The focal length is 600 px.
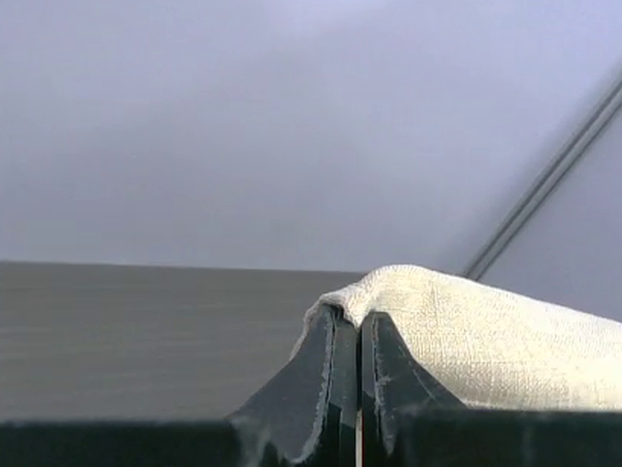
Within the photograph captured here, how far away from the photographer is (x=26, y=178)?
72.7cm

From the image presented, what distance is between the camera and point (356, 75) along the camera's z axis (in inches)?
30.03

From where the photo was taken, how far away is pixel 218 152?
0.785 meters

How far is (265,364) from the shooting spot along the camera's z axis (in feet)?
2.709

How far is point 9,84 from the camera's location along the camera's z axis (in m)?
0.641

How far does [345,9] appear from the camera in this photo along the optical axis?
0.693m

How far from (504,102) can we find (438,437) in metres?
0.916

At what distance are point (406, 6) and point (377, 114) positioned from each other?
0.155 m

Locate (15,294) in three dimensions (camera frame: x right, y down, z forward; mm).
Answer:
(-356, 74, 756)

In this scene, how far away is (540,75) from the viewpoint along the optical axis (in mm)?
859

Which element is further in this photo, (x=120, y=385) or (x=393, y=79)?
(x=393, y=79)

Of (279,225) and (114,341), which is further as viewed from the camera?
(279,225)

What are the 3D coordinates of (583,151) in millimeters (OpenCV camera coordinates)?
(461, -140, 972)

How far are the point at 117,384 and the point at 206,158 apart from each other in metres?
0.296

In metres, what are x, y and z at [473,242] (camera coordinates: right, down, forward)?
(0.314, 0.017, 1.127)

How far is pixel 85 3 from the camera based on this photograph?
0.605m

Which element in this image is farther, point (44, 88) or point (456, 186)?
point (456, 186)

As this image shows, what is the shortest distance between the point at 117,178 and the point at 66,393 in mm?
261

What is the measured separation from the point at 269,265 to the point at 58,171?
1.187ft

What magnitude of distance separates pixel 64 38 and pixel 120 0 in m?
0.069

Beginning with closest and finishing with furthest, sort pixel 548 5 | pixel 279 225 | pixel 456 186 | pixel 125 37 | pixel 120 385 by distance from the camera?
pixel 125 37 → pixel 120 385 → pixel 548 5 → pixel 279 225 → pixel 456 186

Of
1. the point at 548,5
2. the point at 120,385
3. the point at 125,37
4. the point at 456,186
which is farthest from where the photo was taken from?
the point at 456,186

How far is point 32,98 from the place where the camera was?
0.659m
